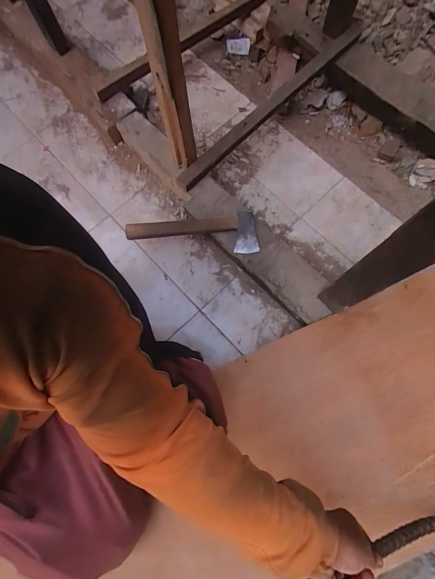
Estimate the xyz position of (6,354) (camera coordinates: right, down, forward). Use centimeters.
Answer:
(-12.8, 3.9, 17.0)

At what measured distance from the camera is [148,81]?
103.0 cm

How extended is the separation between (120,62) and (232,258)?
953 millimetres

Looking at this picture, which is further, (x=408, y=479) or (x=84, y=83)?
(x=84, y=83)

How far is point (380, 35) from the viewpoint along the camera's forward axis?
111.7cm

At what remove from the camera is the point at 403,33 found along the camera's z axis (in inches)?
44.63

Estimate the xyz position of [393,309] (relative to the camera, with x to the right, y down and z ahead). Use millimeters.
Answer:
(403, 47, 645)

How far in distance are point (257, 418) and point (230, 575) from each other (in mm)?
256

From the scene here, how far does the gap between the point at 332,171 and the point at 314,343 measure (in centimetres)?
56.9

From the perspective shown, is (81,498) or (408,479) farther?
(408,479)

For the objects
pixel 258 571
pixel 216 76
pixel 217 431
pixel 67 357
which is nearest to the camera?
pixel 67 357

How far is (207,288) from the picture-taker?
800mm

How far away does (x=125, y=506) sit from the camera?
47.0 cm

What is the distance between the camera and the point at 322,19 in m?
1.196

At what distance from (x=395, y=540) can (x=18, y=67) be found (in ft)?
5.738

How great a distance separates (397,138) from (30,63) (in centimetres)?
139.8

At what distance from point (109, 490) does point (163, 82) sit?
2.498 ft

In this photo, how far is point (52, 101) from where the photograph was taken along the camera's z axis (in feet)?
3.409

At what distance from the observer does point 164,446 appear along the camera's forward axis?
0.984 feet

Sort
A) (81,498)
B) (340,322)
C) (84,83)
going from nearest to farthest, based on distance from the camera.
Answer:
(81,498) → (340,322) → (84,83)

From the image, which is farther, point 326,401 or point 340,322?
point 340,322

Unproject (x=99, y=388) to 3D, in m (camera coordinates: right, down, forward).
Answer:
(-0.093, 0.078, 0.221)

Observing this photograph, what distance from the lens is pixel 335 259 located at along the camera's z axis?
2.656ft
